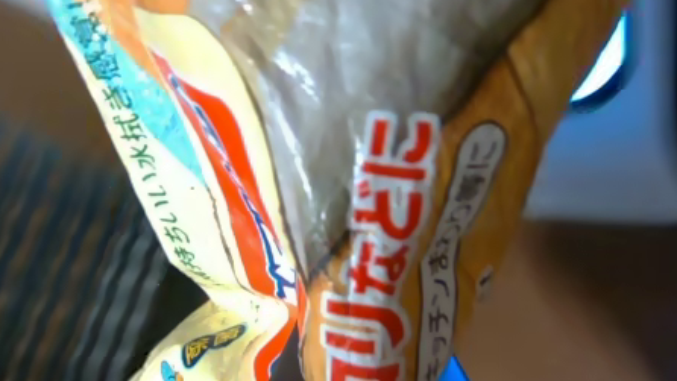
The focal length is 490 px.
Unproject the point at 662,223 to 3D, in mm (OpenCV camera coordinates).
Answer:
(131, 13, 195)

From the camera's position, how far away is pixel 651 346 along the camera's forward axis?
0.606ft

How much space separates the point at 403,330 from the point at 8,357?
18.44 inches

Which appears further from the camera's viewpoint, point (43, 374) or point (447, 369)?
point (43, 374)

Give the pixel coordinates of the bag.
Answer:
(369, 199)

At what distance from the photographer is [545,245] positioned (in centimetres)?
23.2

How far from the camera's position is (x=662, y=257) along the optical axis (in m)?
0.191

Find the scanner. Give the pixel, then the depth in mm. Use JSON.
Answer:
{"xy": [635, 138], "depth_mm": 163}

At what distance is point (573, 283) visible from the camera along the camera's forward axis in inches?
8.50

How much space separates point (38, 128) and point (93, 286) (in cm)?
14.6

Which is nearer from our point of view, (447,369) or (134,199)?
(447,369)

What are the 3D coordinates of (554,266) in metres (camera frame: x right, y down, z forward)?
(0.099, 0.035, 0.225)

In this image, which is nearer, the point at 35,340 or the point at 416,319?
the point at 416,319

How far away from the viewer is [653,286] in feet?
0.625

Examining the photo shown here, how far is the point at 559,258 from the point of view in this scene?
22.4 cm

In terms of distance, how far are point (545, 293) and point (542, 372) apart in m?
0.034

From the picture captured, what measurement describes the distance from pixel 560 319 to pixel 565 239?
0.118ft

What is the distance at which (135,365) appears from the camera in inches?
19.27

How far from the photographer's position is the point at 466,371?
243 millimetres
